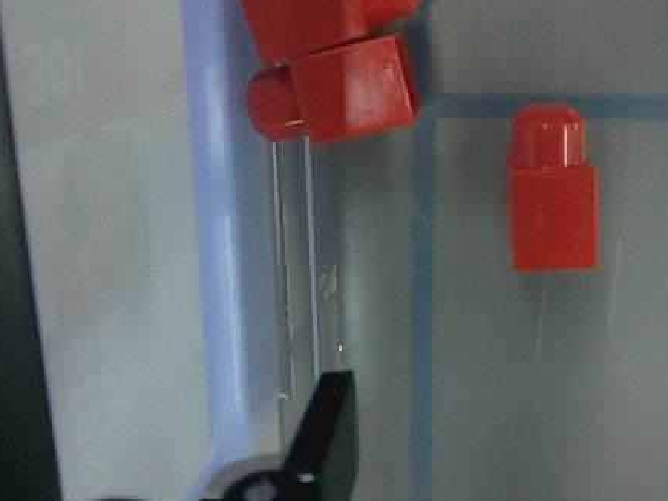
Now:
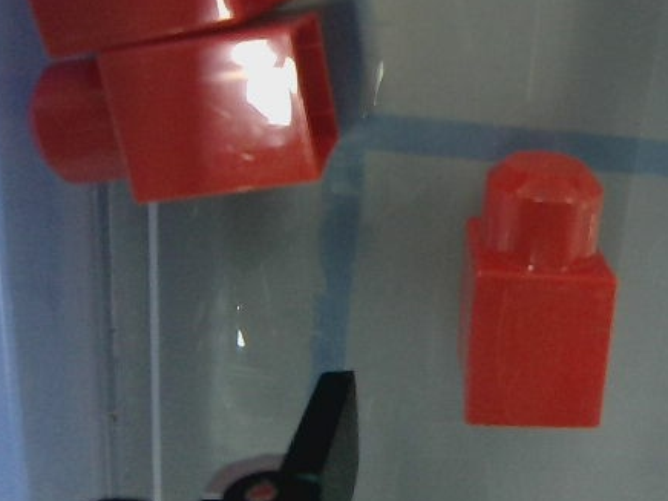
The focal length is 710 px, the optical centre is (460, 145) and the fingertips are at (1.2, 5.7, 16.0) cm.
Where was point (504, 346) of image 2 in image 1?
[532, 216]
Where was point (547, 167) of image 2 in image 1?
[550, 109]
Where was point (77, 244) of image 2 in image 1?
[266, 187]
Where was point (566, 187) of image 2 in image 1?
[561, 118]
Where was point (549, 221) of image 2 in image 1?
[552, 138]
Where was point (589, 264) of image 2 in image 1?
[579, 162]
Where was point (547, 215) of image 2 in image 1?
[551, 134]
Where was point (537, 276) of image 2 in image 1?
[548, 172]
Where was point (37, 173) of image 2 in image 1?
[248, 141]
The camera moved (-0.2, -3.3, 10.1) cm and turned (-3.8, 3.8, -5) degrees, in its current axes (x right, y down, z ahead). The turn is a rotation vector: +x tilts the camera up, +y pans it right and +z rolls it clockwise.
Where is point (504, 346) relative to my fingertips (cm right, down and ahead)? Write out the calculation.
Match in image 1: (532, 216)
Lens distortion: small
Without the rotation = (532, 216) rotated by (3.8, -3.8, 5) degrees = (480, 172)
Disparity in y = 172 - 346 = -174 px
Pixels from centre = 172 - 145 = 27 px
Depth = (focal length * move down - pixels from centre * move ahead) / disparity = (710 * (-3.3) - 27 * 10.1) / (-174) = (-2343 - 272.7) / (-174) = -2615.7 / (-174) = 15.0 cm
Right of the camera = (x - centre x) * depth / focal length = (504 - 460) * 15.0 / 710 = 0.9 cm
Down from the camera = (y - centre y) * depth / focal length = (346 - 145) * 15.0 / 710 = 4.2 cm
Offset = (right, down, depth) - fingertips = (0.9, 4.2, 15.0) - (1.2, 5.7, 16.0) = (-0.3, -1.5, -1.0) cm
Between the fingers? maybe
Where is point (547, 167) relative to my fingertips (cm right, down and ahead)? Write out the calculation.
Match in image 1: (550, 109)
Lens distortion: small
Without the rotation = (550, 109) rotated by (3.8, -3.8, 5) degrees = (508, 68)
Disparity in y = 68 - 167 = -99 px
Pixels from centre = 68 - 145 = -77 px
Depth = (focal length * move down - pixels from centre * move ahead) / disparity = (710 * (-3.3) - (-77) * 10.1) / (-99) = (-2343 - (-777.7)) / (-99) = -1565.3 / (-99) = 15.8 cm
Right of the camera = (x - centre x) * depth / focal length = (547 - 460) * 15.8 / 710 = 1.9 cm
Down from the camera = (y - centre y) * depth / focal length = (167 - 145) * 15.8 / 710 = 0.5 cm
Offset = (right, down, depth) - fingertips = (1.9, 0.5, 15.8) - (1.2, 5.7, 16.0) = (0.7, -5.2, -0.2) cm
Between the fingers? no
